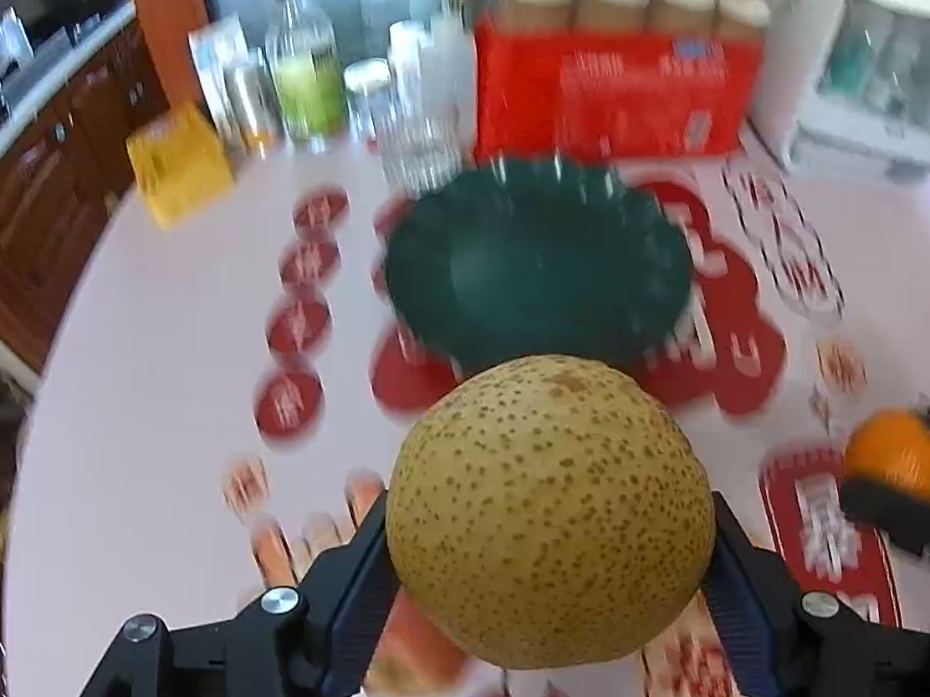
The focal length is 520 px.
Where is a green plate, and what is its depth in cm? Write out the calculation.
Position in the image: (539, 272)
Edges: (380, 267), (694, 265)
Size in the image = √((694 - 380)² + (267 - 265)²) = 314 px
Real size ≈ 24.2 cm
Distance from the camera = focal length · real size / size in the image = 520 · 24.2 / 314 = 40.1 cm
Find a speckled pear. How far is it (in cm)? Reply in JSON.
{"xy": [549, 512], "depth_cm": 7.3}
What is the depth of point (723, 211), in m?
0.463
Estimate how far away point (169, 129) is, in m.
0.443
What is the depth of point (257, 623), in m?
0.062
